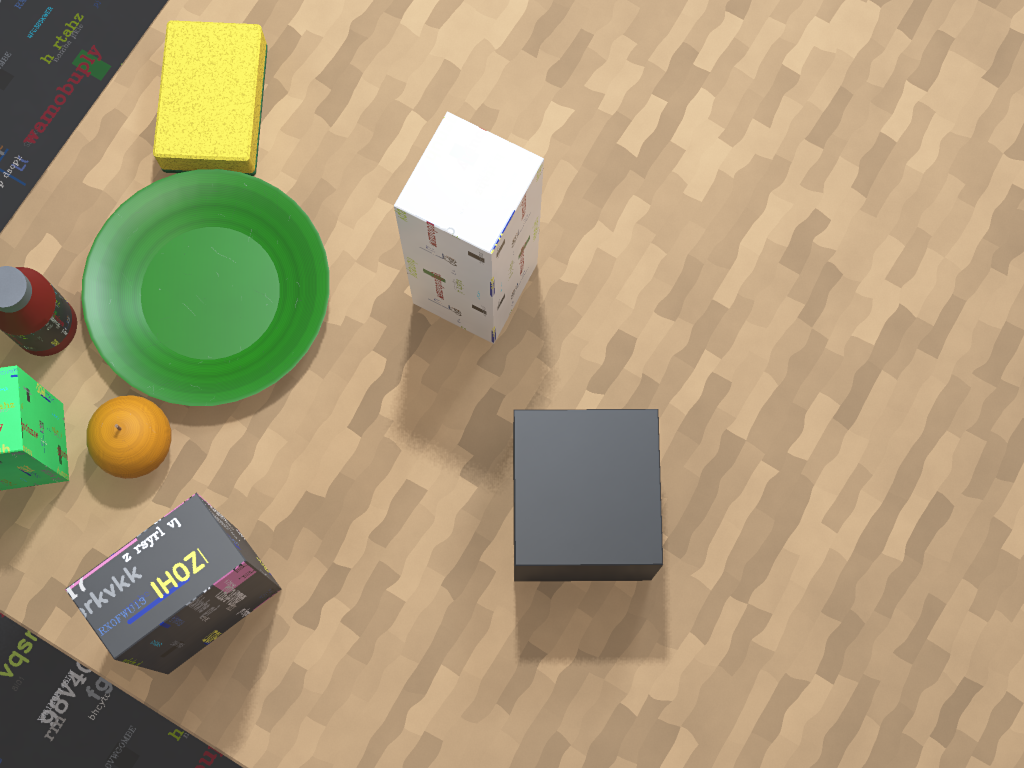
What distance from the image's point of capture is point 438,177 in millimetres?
983

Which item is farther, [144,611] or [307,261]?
[307,261]

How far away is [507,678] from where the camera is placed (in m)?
1.12

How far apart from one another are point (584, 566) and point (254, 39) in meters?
0.48

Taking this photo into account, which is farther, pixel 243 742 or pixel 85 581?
pixel 243 742

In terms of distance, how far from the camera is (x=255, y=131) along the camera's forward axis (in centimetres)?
119.8

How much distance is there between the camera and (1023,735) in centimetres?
111.2

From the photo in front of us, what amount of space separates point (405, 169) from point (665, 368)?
0.25 m

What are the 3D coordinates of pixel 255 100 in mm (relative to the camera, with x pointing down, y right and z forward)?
(-216, -195, 1192)

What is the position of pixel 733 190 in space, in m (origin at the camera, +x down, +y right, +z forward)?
(-0.150, 0.171, 1.209)

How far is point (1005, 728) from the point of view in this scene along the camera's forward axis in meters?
1.11

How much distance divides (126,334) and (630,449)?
39.1cm

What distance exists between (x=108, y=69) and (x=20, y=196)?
22.1 centimetres

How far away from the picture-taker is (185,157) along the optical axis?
1.18 m

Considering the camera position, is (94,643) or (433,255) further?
(94,643)

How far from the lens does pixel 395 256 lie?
47.04 inches

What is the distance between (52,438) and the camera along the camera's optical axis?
112.1 centimetres
